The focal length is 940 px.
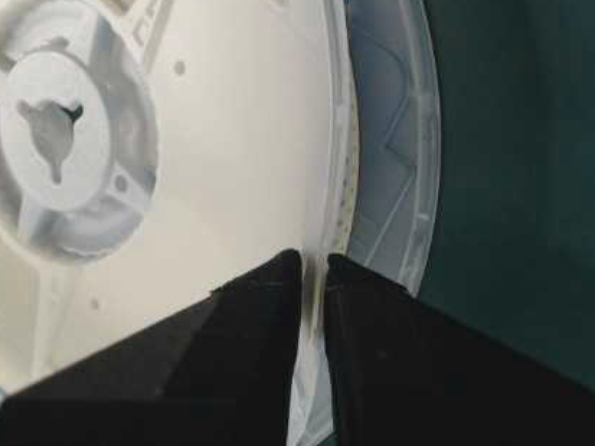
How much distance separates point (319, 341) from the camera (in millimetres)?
143

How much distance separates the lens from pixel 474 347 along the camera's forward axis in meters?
0.10

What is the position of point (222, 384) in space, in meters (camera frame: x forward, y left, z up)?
(0.093, 0.007, -0.016)

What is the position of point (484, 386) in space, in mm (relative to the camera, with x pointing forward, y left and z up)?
(87, -18, -15)

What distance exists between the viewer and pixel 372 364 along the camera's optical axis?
0.10 metres

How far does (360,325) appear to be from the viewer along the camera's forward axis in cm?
10.9

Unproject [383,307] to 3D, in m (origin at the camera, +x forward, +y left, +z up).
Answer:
(0.117, -0.011, -0.011)

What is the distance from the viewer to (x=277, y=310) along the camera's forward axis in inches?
4.56

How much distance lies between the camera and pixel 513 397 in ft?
0.28

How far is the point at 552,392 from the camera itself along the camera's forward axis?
0.282 feet

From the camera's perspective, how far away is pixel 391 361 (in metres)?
0.10

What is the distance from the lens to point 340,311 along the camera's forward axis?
11.5 centimetres
